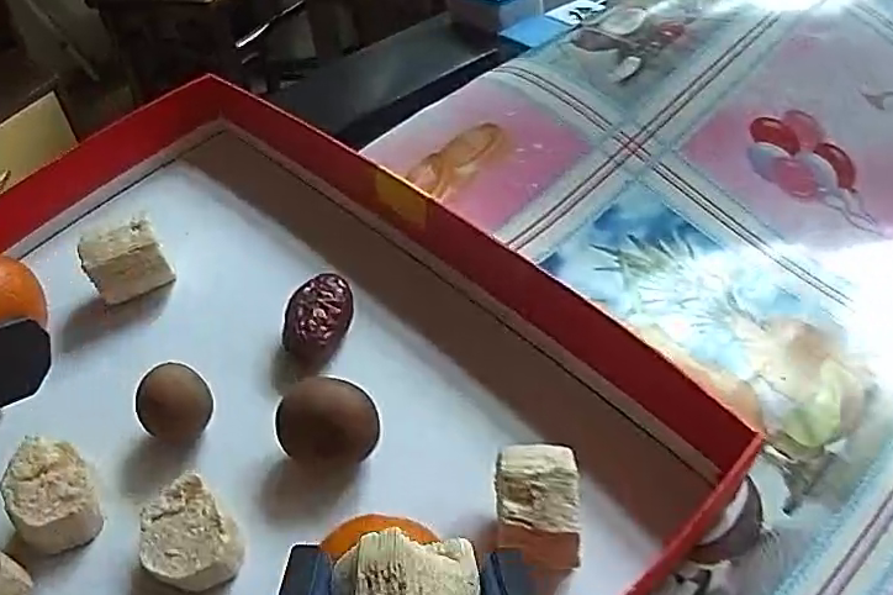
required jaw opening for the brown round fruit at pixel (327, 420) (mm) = 26
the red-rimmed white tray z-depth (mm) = 222
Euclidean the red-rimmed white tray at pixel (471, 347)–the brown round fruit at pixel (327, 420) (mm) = 54
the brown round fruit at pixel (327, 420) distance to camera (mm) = 190
